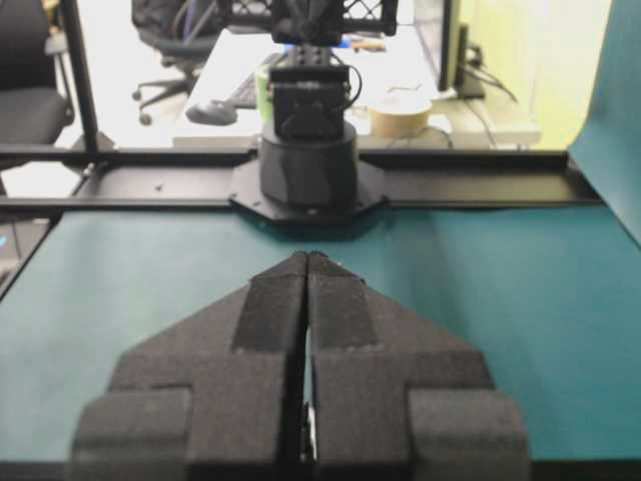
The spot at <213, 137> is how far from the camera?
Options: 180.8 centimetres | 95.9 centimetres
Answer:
95.9 centimetres
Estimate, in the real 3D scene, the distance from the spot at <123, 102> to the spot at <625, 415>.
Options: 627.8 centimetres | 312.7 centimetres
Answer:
312.7 centimetres
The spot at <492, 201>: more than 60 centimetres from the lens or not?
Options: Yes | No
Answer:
Yes
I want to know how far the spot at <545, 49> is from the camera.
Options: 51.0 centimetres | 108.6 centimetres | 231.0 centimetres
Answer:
231.0 centimetres
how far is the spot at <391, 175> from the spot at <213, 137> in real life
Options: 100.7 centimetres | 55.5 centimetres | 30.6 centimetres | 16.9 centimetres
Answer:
30.6 centimetres
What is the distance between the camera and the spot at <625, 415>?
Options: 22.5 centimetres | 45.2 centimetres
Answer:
45.2 centimetres
